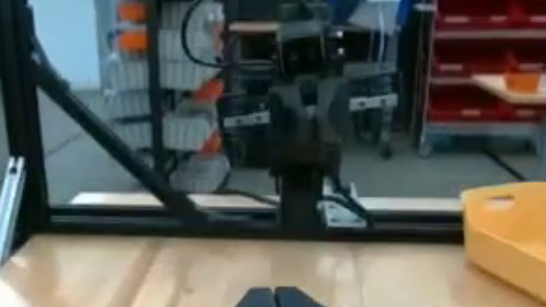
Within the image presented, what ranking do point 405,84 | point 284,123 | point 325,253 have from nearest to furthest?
point 284,123
point 325,253
point 405,84

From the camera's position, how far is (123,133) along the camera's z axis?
2.805 metres

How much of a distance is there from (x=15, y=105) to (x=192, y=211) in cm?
25.9

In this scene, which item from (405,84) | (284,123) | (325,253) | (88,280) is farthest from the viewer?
(405,84)

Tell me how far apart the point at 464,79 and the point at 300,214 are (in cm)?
382.0

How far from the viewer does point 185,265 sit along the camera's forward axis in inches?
26.78

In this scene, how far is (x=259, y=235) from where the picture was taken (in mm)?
756

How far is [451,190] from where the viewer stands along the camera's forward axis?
369.0cm

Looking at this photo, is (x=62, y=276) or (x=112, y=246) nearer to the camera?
(x=62, y=276)

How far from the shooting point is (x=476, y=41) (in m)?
4.317

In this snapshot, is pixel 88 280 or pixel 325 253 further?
pixel 325 253

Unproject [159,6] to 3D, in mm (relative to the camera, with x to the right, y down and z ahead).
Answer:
(-510, -649, 2683)

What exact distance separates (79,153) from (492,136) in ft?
9.973

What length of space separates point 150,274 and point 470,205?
0.370m

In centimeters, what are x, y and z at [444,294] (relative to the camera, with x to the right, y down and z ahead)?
(17.4, 14.6, 62.2)

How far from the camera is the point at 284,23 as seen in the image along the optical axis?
0.617m

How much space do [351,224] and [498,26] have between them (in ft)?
12.600

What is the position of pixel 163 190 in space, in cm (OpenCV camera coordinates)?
(-14.1, 4.8, 75.3)

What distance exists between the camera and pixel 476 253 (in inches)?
26.64

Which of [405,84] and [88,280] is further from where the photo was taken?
[405,84]

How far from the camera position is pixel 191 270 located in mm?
664

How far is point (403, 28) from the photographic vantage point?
14.264 ft

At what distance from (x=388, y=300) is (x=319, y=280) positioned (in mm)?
80
